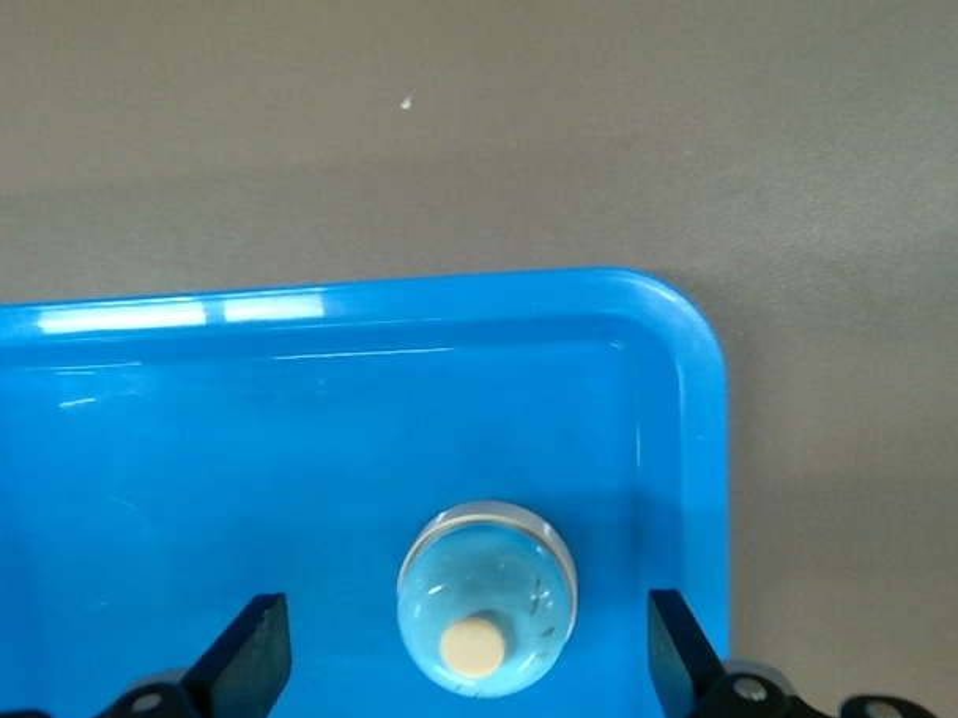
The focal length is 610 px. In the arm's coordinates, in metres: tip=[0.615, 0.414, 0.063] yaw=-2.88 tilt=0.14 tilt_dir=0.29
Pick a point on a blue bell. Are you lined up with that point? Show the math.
Blue bell: at (486, 595)
Spot straight below the gripper: (486, 556)
Gap right in the picture ≈ 0.000 m
Gap up in the picture ≈ -0.010 m
Picture right, in the arm's axes = (cos(yaw), sin(yaw)) = (cos(-2.88), sin(-2.88)) = (-0.966, -0.259)
Picture up, in the arm's axes = (-sin(yaw), cos(yaw)) = (0.259, -0.966)
Move = gap right × picture right + gap up × picture up = 0.000 × (-0.966, -0.259) + (-0.010) × (0.259, -0.966) = (-0.003, 0.010) m
New position = tip + move = (0.615, 0.414) + (-0.003, 0.010) = (0.612, 0.424) m
Length of the move = √((-0.003)² + 0.010²) = 0.010 m
Lined up (within 0.02 m)? 0.010 < 0.02, so yes
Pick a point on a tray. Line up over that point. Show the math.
Tray: at (694, 410)
Spot straight below the gripper: (486, 556)
Gap right in the picture ≈ 0.063 m
Gap up in the picture ≈ 0.047 m
Picture right, in the arm's axes = (cos(yaw), sin(yaw)) = (cos(-2.88), sin(-2.88)) = (-0.966, -0.259)
Picture up, in the arm's axes = (-sin(yaw), cos(yaw)) = (0.259, -0.966)
Move = gap right × picture right + gap up × picture up = 0.063 × (-0.966, -0.259) + 0.047 × (0.259, -0.966) = (-0.049, -0.062) m
New position = tip + move = (0.615, 0.414) + (-0.049, -0.062) = (0.566, 0.352) m
Length of the move = √((-0.049)² + (-0.062)²) = 0.079 m
Lined up before the move (within 0.02 m)? 0.079 ≥ 0.02, so no
